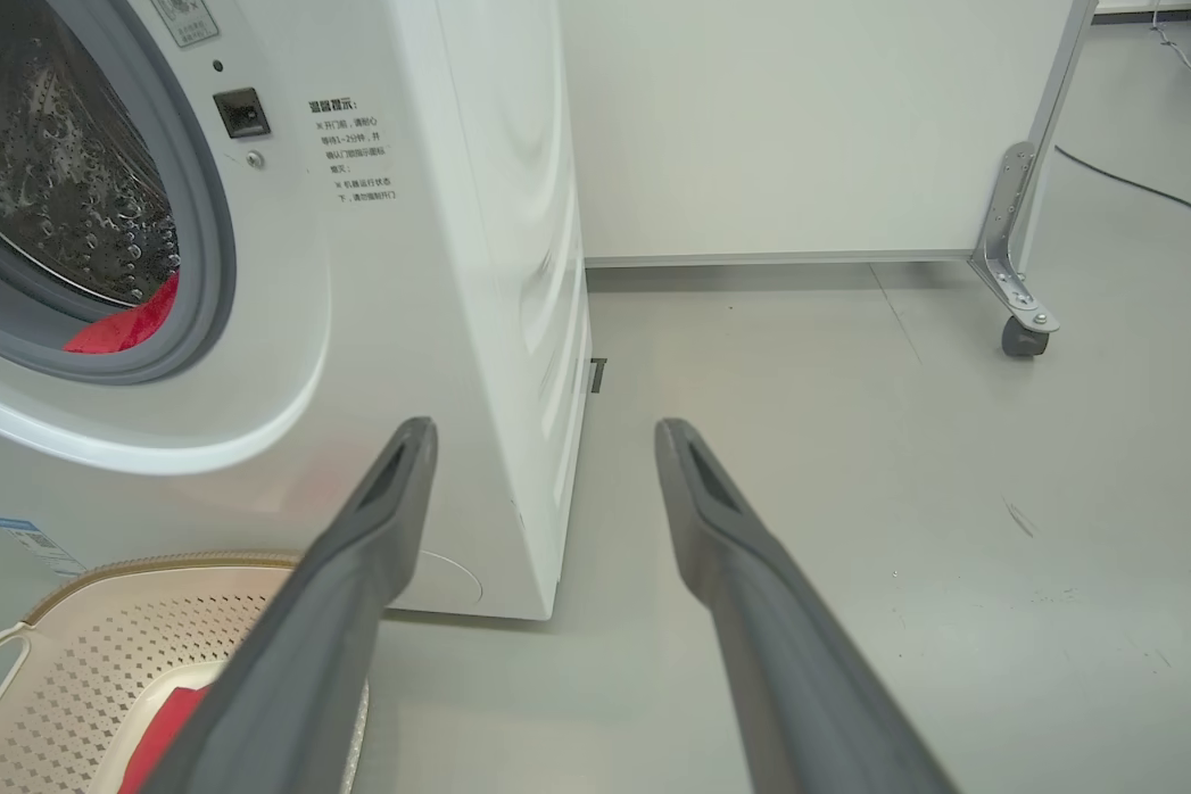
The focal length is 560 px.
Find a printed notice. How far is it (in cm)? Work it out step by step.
Location: (354, 143)
Edges: (321, 156), (392, 144)
Size in pixels = √((392 - 321)² + (156 - 144)²) = 72 px
Real size ≈ 3.2 cm
Depth = focal length × real size / size in pixels = 560 × 3.2 / 72 = 24.9 cm
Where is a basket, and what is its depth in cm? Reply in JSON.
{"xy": [131, 636], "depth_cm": 47.3}
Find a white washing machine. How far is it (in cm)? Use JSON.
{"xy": [278, 138], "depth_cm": 24.8}
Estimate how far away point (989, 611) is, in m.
0.434
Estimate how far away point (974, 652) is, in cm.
41.4
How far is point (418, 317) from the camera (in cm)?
28.1
